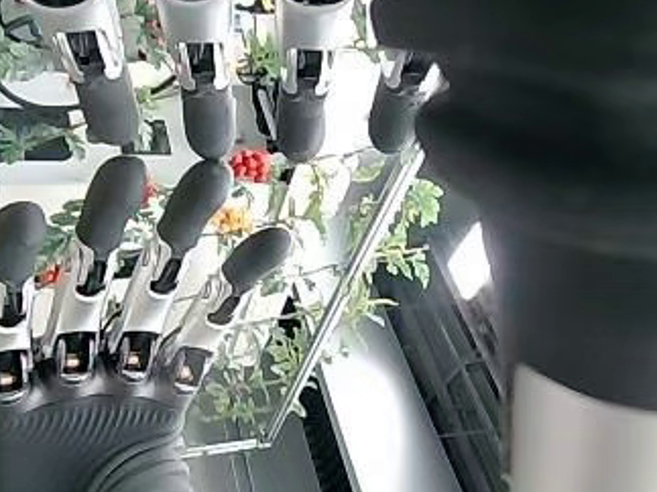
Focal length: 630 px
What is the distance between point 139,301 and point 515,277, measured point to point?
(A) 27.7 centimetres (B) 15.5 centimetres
B
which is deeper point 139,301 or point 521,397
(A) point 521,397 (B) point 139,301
B
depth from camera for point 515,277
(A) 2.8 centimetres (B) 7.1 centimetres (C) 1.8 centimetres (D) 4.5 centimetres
B
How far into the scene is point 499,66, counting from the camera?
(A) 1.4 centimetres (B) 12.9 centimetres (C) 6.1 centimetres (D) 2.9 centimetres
C
